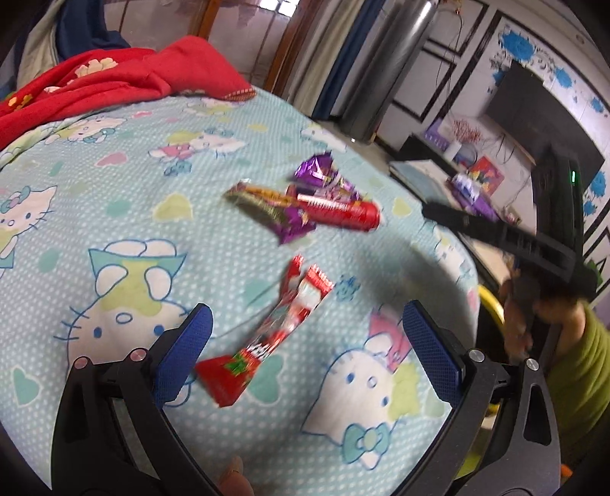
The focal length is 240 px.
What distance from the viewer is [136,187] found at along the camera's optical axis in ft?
0.54

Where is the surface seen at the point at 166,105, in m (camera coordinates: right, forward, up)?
(-0.227, 0.286, 0.226)

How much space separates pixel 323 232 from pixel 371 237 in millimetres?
58

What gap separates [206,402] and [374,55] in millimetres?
2622

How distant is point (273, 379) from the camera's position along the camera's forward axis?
0.377 ft

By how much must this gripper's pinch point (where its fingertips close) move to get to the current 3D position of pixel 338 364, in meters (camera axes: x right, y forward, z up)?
(0.022, 0.005, -0.044)

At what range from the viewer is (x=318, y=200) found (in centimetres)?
20.6

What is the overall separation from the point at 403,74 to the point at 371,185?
2.24 meters

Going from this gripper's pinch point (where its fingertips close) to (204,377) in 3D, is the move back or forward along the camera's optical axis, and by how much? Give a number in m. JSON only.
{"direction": "back", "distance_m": 0.034}

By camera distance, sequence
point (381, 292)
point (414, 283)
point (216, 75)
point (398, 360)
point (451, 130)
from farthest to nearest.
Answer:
point (451, 130) > point (216, 75) > point (414, 283) > point (381, 292) > point (398, 360)

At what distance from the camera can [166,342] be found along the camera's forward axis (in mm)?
72

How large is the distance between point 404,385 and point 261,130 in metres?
0.35

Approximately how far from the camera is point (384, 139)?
91.53 inches

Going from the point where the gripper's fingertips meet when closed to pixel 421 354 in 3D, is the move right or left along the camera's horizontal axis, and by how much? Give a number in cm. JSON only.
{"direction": "right", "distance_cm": 5.1}

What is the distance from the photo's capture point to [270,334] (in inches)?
4.62

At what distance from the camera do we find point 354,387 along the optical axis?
128mm

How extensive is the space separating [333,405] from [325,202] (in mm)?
163

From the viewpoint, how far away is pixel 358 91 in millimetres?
1954

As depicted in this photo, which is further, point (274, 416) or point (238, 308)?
point (238, 308)

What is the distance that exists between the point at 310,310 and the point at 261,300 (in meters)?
0.03

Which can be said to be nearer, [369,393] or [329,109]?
[369,393]

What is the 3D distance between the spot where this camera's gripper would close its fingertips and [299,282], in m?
0.03

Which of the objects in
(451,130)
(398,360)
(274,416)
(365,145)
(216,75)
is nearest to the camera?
(274,416)

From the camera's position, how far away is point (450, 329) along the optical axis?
0.618 feet

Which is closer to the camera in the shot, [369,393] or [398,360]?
[369,393]

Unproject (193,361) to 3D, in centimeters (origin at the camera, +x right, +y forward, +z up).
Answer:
(-4.8, 8.3, -5.1)

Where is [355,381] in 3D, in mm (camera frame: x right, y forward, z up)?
(33, 131, -90)
